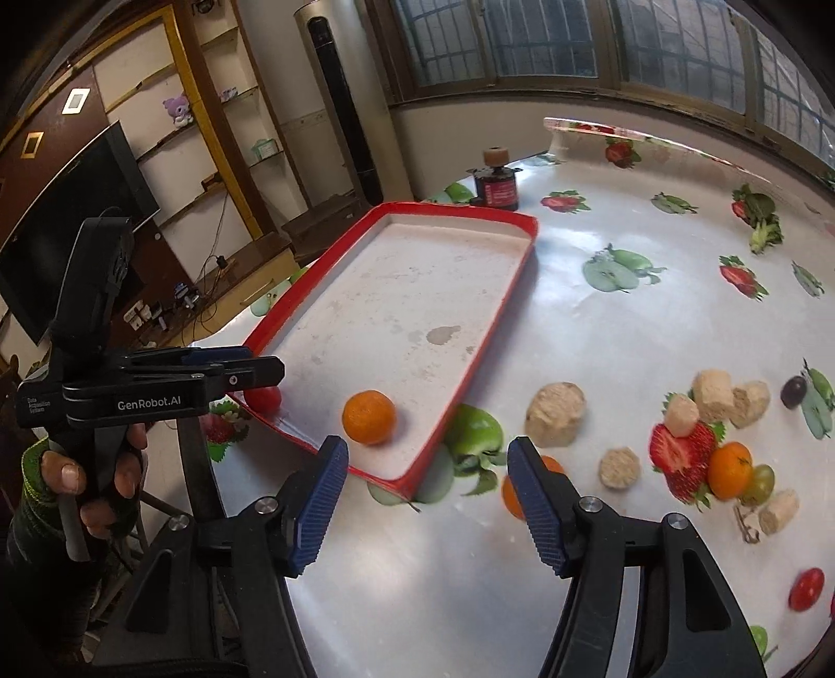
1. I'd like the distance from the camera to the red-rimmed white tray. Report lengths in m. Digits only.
0.276
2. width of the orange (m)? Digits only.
0.034
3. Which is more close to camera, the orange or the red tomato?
orange
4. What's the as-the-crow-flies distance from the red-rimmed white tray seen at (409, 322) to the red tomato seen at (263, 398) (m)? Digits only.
0.138
